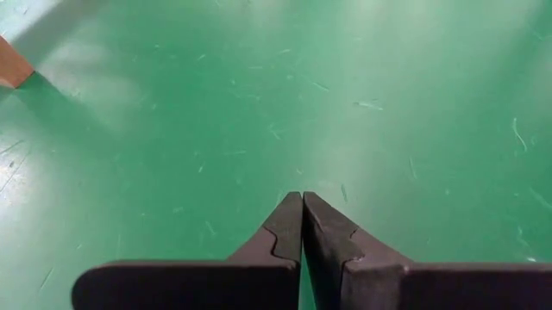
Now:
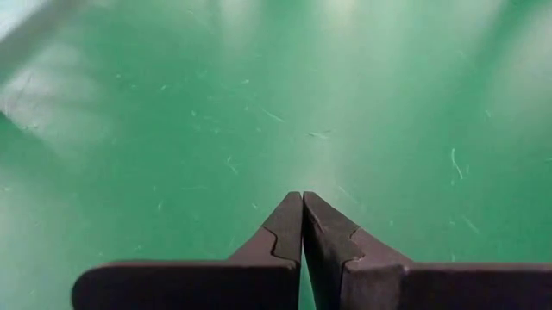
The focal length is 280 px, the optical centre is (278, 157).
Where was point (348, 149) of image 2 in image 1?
[398, 118]
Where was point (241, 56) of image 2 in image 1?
[279, 26]
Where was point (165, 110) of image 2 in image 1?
[203, 79]
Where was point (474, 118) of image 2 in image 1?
[540, 87]
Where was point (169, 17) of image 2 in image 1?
out of view
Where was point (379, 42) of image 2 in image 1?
[427, 11]
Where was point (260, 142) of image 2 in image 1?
[302, 110]
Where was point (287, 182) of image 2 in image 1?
[333, 150]
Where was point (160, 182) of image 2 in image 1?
[200, 148]
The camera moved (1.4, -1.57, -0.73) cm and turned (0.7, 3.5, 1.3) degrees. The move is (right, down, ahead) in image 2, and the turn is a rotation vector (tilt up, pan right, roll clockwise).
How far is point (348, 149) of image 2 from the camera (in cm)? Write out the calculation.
Match in image 1: (398, 118)
Lens distortion: small
With the camera's turn undone = (398, 118) rotated by (-0.7, -3.5, -1.3) degrees = (377, 120)
Parallax in x = 377 - 348 = 29 px
Pixels from centre = 377 - 278 = 99 px
Depth = (focal length * move right - pixels from centre * move ahead) / parallax = (280 * 1.4 - 99 * (-0.73)) / 29 = (392 - (-72.27)) / 29 = 464.27 / 29 = 16.0 cm
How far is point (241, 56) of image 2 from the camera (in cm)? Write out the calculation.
Match in image 1: (279, 26)
Lens distortion: small
With the camera's turn undone = (279, 26) rotated by (-0.7, -3.5, -1.3) degrees = (259, 30)
Parallax in y = 30 - 56 = -26 px
Pixels from centre = 30 - 157 = -127 px
Depth = (focal length * move down - pixels from centre * move ahead) / parallax = (280 * (-1.57) - (-127) * (-0.73)) / (-26) = (-439.6 - 92.71) / (-26) = -532.31 / (-26) = 20.5 cm
